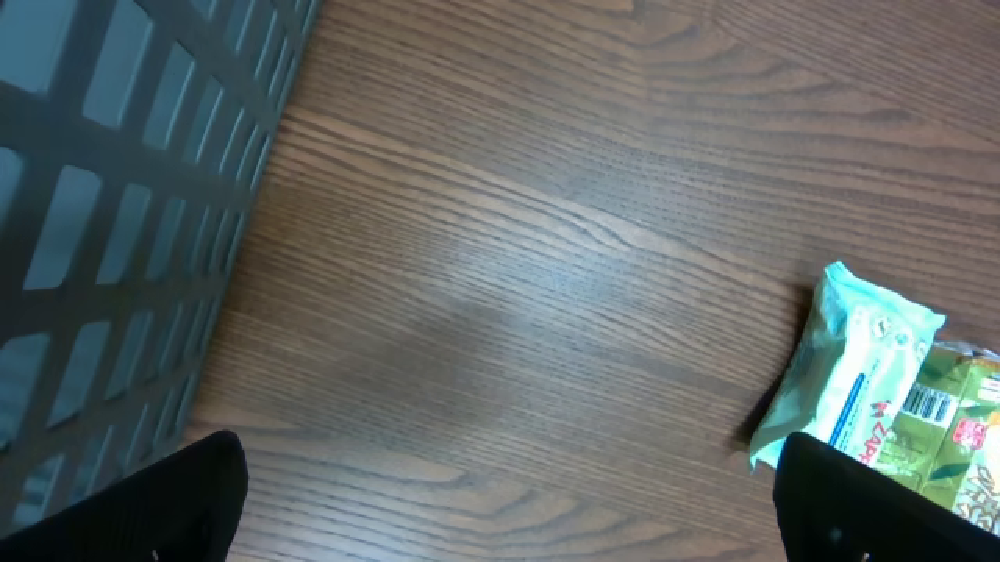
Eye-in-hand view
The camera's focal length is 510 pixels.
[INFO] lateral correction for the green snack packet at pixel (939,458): right
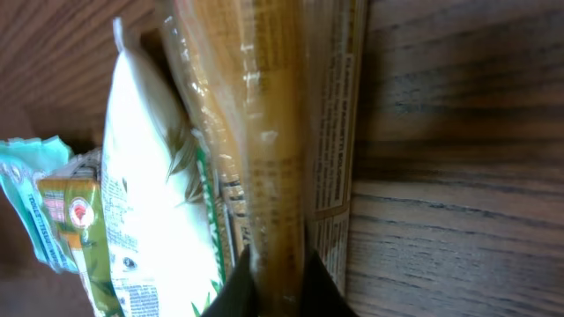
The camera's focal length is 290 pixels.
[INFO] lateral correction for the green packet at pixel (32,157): left
